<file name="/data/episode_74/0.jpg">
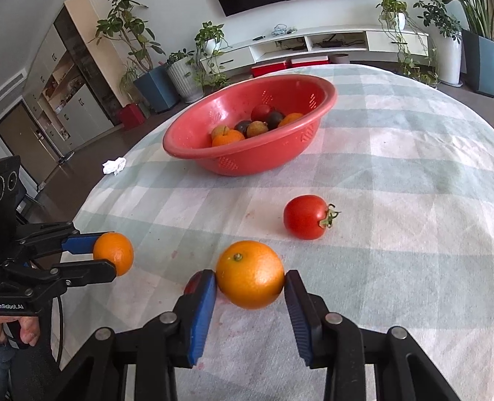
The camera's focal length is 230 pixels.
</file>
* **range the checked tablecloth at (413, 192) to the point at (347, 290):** 0.102 meters
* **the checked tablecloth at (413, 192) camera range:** 0.149 meters
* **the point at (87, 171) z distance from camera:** 2.281 meters
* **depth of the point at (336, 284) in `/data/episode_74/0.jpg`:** 0.129 meters
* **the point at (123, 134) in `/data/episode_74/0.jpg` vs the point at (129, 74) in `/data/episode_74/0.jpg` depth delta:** 0.359 meters
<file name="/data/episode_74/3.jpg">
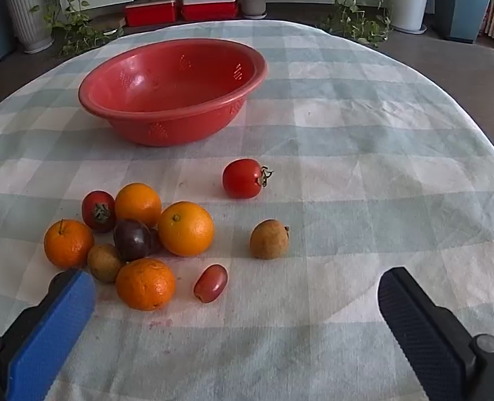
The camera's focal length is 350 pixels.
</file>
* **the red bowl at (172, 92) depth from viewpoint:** 0.403 meters
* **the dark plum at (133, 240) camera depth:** 0.212 meters
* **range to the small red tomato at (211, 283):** 0.212 meters
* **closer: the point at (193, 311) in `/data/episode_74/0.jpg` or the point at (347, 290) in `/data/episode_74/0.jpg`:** the point at (193, 311) in `/data/episode_74/0.jpg`
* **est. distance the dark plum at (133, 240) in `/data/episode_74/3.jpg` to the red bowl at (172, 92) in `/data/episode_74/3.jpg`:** 0.250 meters
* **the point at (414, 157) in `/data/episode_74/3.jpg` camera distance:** 0.304 meters
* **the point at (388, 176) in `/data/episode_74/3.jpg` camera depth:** 0.288 meters
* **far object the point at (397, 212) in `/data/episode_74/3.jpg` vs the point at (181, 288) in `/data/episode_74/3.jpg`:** the point at (397, 212) in `/data/episode_74/3.jpg`
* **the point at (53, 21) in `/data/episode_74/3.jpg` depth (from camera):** 1.771 meters
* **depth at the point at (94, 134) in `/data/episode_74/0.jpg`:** 3.205 meters
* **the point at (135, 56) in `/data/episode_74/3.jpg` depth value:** 0.380 meters
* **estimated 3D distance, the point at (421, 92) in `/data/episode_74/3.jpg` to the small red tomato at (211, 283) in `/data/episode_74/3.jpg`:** 0.367 meters
